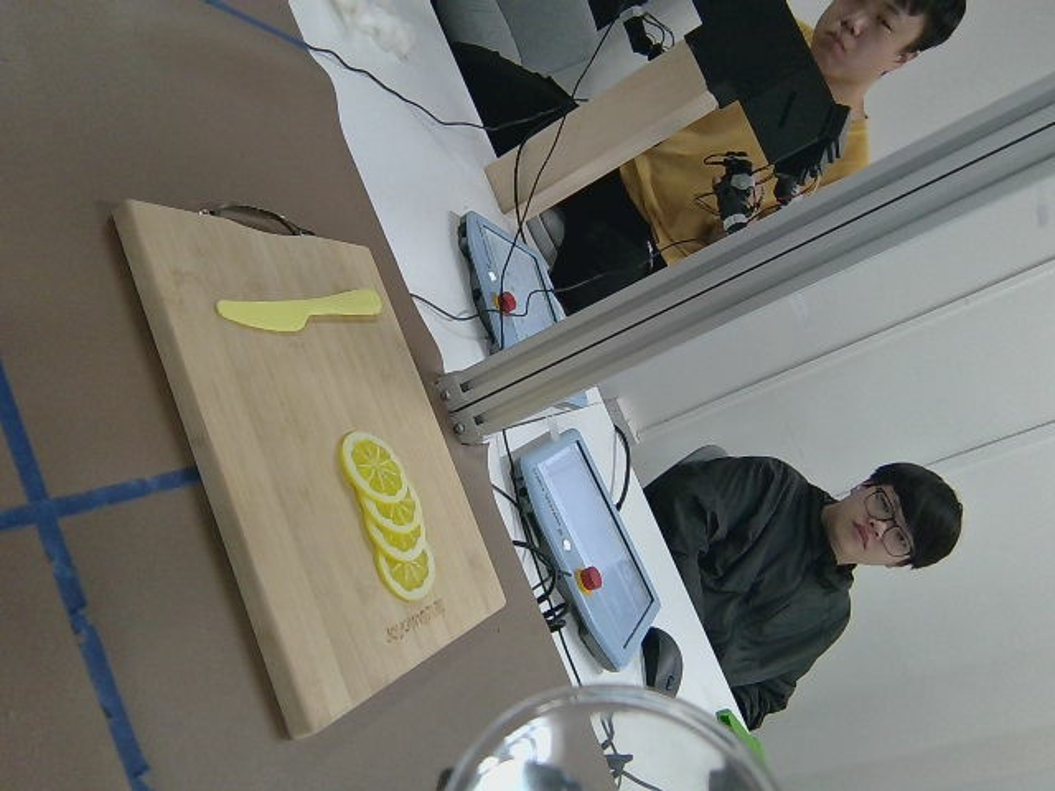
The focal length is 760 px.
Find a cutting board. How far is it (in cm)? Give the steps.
Pixel: (269, 402)
Edge pixels: (246, 227), (400, 676)
Size in pixels = √((400 − 246)² + (676 − 227)²) = 475 px
True size ≈ 32.4 cm
Distance = focal length × true size / size in pixels = 760 × 32.4 / 475 = 51.8 cm
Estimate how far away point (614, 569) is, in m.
1.056
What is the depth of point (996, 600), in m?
2.269
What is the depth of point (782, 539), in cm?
151.1
